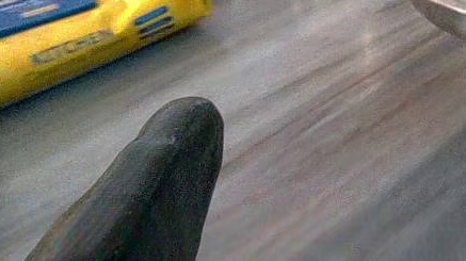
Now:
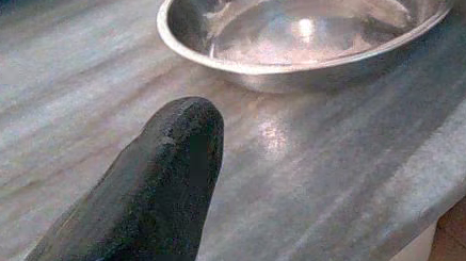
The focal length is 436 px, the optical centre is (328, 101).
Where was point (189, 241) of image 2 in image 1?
on the gripper
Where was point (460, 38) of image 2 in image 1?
out of view
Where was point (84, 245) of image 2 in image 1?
on the gripper
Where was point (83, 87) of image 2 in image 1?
hidden
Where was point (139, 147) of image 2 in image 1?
on the gripper
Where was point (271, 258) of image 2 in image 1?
out of view
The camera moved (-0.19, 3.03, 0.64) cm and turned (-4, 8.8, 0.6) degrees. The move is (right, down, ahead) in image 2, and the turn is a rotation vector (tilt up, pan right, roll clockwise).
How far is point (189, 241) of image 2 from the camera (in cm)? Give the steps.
Match in image 1: it moves with the camera, so can't triangulate
Depth ≈ 8.0 cm
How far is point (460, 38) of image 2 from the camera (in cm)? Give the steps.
Match in image 1: out of view, so can't triangulate
Depth ≈ 21.7 cm
